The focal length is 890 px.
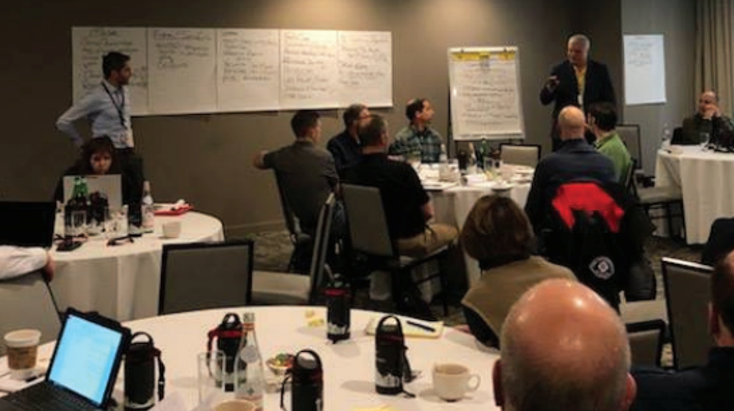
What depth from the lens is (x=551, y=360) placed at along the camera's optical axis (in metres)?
1.32

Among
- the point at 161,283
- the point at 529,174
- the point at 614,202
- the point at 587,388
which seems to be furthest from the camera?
the point at 529,174

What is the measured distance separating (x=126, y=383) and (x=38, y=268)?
4.12 feet

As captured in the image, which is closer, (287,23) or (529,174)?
(529,174)

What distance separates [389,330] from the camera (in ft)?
7.62

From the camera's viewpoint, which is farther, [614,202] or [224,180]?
[224,180]

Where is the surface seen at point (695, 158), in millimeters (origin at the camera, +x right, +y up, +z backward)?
(2614, 374, -7083)

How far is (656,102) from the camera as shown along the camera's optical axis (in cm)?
1055

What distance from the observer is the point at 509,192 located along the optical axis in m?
5.98

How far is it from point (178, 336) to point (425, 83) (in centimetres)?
689

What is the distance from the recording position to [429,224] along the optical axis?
5.54 metres

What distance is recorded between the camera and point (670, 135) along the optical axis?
32.6 ft

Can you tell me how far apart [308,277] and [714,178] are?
3.83 m

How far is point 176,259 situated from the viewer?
3711 millimetres

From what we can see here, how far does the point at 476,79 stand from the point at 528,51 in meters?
1.01

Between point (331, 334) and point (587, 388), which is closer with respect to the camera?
point (587, 388)

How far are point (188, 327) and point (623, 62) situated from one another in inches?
322

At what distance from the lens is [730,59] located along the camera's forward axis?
10.3 metres

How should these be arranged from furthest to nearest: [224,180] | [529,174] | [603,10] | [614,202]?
[603,10] → [224,180] → [529,174] → [614,202]

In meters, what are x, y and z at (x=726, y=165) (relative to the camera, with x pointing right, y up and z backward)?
(2.79, 0.31, -6.91)

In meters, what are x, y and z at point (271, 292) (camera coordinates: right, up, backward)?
(-0.48, -0.44, -4.49)

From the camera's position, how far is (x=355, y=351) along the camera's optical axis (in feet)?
8.85

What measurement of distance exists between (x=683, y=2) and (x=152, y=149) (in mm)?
6520
